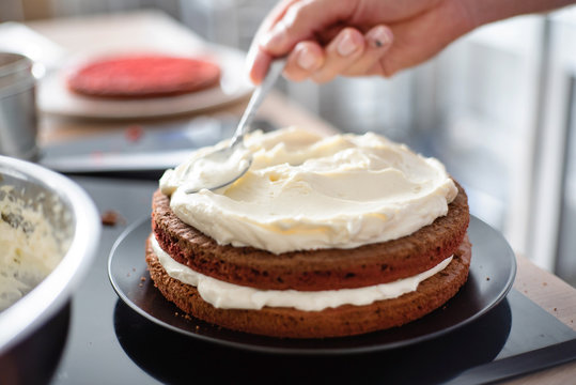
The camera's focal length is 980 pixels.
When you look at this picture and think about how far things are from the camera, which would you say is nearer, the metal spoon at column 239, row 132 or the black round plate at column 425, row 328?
The black round plate.

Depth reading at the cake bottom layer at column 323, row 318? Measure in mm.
572 millimetres.

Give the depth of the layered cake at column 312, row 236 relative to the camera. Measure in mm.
571 millimetres.

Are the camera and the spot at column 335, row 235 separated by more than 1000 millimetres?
No.

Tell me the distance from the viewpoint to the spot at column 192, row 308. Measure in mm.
598 millimetres.

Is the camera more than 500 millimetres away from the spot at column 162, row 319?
Yes.

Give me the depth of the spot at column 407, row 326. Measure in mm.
582 millimetres.

